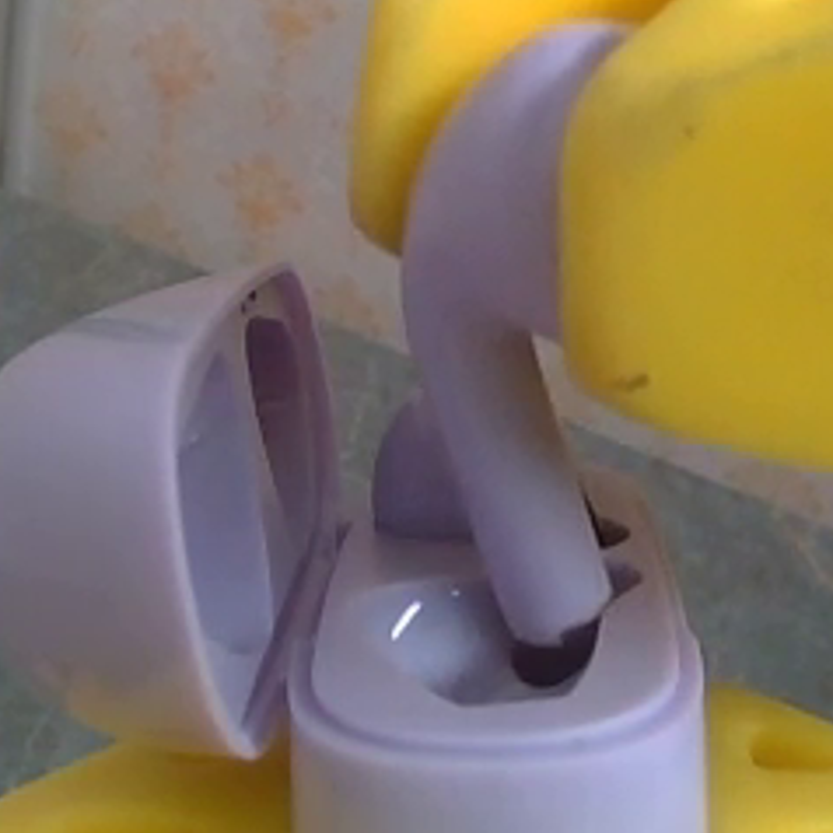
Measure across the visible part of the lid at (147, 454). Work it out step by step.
True span ≈ 2.3 cm
Edges: (147, 295), (147, 743)
Span in the image = 743 - 295 = 448 px
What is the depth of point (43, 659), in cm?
6.5
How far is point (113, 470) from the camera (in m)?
0.06
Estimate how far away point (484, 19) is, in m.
0.07
